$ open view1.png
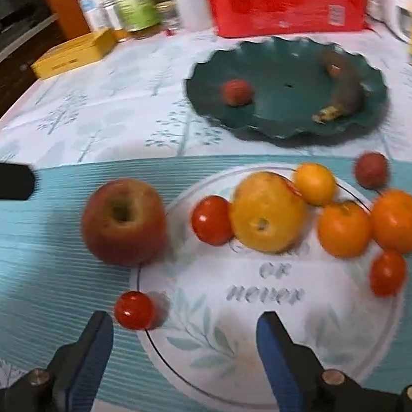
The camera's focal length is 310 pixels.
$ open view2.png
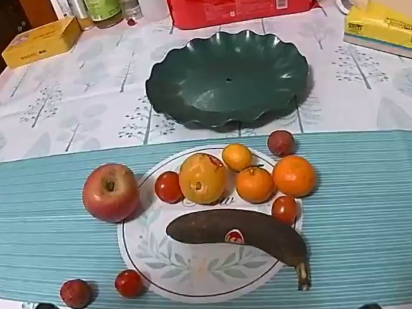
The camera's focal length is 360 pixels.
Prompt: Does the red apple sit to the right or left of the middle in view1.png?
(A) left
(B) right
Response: A

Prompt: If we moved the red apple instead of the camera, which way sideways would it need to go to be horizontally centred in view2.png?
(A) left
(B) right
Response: B

